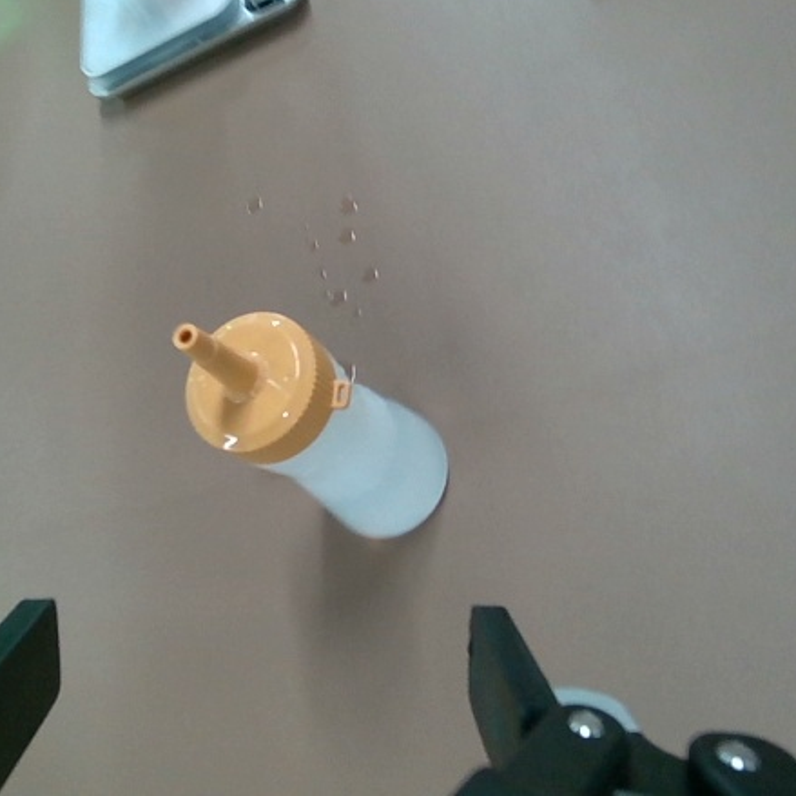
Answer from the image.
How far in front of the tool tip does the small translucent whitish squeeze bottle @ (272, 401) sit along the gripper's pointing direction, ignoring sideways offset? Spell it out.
three inches
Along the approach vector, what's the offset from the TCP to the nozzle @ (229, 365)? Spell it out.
three inches
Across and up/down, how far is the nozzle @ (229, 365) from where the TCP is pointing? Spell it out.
left: one inch, up: two inches
